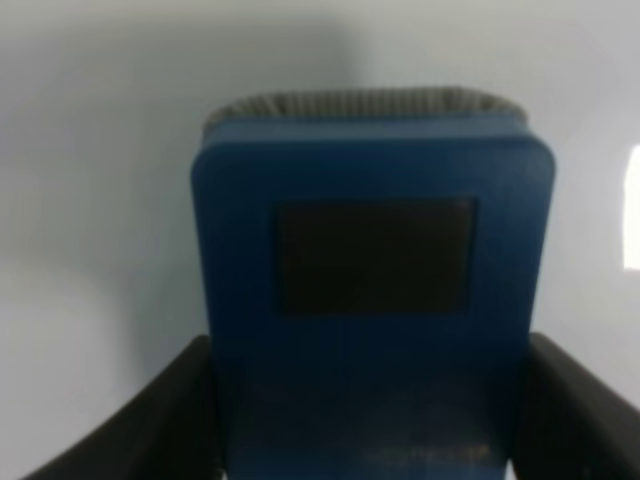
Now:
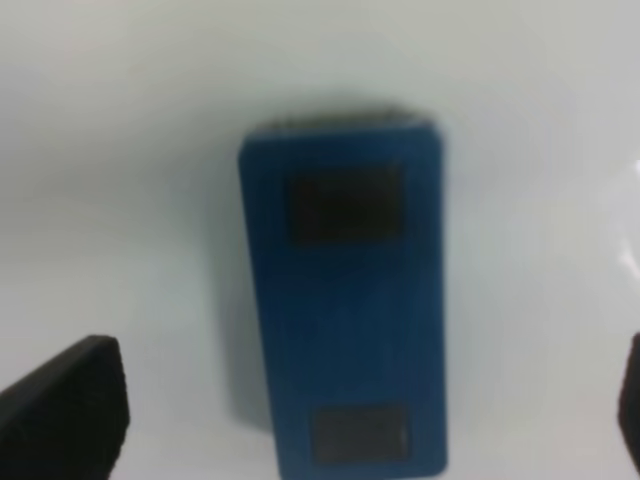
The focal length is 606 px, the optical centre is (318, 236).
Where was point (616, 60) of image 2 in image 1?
out of view
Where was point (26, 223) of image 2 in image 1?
[40, 197]
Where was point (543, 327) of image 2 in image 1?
[631, 380]
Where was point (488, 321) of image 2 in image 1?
hidden
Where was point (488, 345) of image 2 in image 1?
hidden
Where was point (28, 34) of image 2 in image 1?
out of view
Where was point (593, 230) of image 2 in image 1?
out of view
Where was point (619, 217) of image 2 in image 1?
out of view
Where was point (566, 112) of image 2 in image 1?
out of view
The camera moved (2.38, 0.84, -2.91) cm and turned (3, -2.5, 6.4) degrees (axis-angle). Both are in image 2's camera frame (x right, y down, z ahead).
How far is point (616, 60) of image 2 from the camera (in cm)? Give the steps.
Match in image 1: out of view, so can't triangulate
Depth ≈ 15.3 cm
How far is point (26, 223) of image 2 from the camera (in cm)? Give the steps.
Match in image 1: (40, 197)
Lens distortion: small
Corrected for the turn = (40, 197) rotated by (-3, 2.5, -6.4) degrees = (71, 258)
Disparity in x = 71 - 26 = 45 px
Pixels from centre = 71 - 318 = -247 px
Depth = (focal length * move right - pixels from centre * move ahead) / disparity = (606 * 2.38 - (-247) * (-2.91)) / 45 = (1442.28 - 718.77) / 45 = 723.51 / 45 = 16.1 cm
